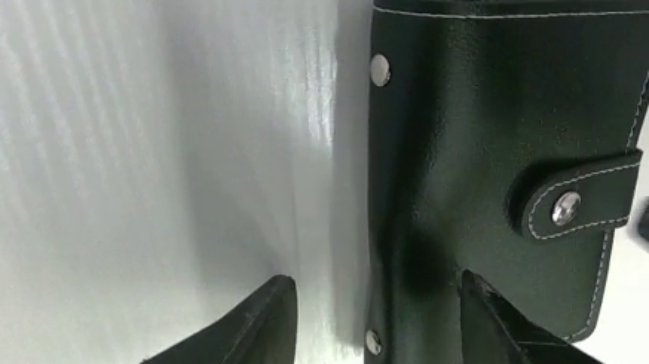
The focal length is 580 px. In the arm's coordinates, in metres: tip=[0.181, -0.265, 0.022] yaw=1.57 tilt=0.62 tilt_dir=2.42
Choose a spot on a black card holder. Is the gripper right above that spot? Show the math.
Black card holder: pixel (508, 95)
Going straight down, the gripper lands at: (376, 289)
Offset right in the picture ≈ 0.028 m
Offset up in the picture ≈ 0.049 m
Picture right, in the arm's axes = (cos(yaw), sin(yaw)) = (cos(1.57), sin(1.57)) = (0.001, 1.000)
Picture up, in the arm's axes = (-sin(yaw), cos(yaw)) = (-1.000, 0.001)
Move = offset right · picture right + offset up · picture up = 0.028 · (0.001, 1.000) + 0.049 · (-1.000, 0.001) = (-0.049, 0.028) m
Target = tip + move = (0.181, -0.265) + (-0.049, 0.028) = (0.132, -0.237) m
Length of the move = √((-0.049)² + 0.028²) = 0.056 m
Lined up (within 0.02 m)? 0.056 ≥ 0.02, so no
